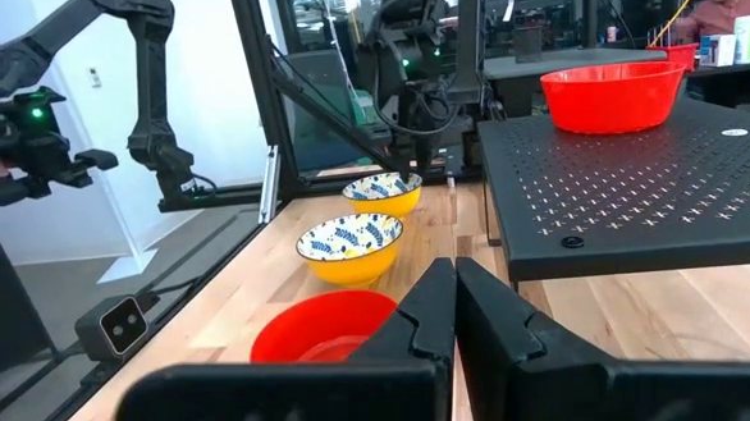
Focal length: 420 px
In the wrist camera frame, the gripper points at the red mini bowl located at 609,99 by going up.
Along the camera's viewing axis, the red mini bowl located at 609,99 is 0.342 meters out.
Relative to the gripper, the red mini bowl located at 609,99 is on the right.
